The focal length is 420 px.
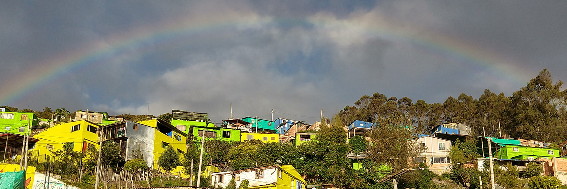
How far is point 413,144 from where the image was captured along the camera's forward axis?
180ft

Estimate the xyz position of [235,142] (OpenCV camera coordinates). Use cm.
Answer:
(-741, 735, 6419)

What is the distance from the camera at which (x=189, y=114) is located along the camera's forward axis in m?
77.2

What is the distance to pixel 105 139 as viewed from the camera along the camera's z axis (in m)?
47.8

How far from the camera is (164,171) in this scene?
156 feet

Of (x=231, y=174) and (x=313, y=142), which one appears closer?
(x=231, y=174)

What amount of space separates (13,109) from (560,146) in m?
95.3

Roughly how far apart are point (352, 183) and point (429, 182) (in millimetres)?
9977

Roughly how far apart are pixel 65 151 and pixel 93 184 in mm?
6383

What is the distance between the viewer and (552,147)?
60.7 meters

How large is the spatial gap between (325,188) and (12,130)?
45.0 meters

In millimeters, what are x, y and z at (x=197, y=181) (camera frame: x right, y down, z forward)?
(-7106, 7231, 34656)

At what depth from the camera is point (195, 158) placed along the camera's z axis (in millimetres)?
44406

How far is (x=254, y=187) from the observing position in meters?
39.6

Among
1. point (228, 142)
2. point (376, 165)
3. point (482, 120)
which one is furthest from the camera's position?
point (482, 120)

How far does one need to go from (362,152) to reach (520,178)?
63.8 ft

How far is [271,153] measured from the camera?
51500 mm

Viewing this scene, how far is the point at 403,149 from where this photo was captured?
172ft

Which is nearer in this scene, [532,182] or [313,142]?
[532,182]

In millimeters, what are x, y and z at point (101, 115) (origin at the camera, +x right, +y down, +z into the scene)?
(-30184, 3542, 69250)

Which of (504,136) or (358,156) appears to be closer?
(358,156)

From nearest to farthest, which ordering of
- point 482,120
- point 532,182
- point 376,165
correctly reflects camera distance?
point 532,182, point 376,165, point 482,120

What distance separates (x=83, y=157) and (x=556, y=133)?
69604 mm
